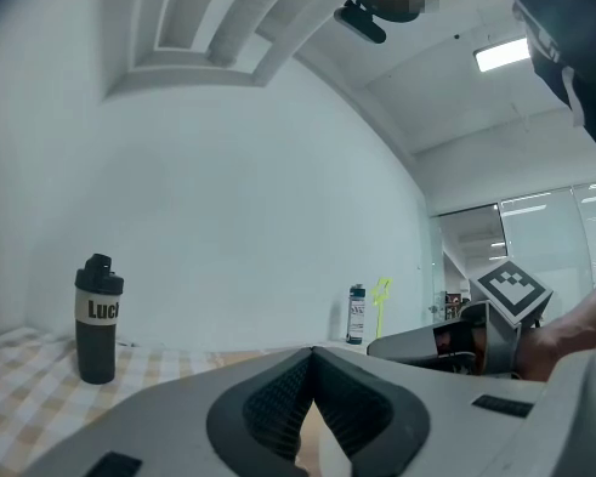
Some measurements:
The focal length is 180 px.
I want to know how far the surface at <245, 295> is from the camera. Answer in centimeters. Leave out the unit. 57.3
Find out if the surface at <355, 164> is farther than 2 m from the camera No
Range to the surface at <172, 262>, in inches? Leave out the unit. 18.4
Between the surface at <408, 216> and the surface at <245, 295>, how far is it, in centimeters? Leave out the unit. 166.3
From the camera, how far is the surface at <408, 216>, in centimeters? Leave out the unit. 159.9
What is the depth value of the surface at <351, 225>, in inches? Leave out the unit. 38.8
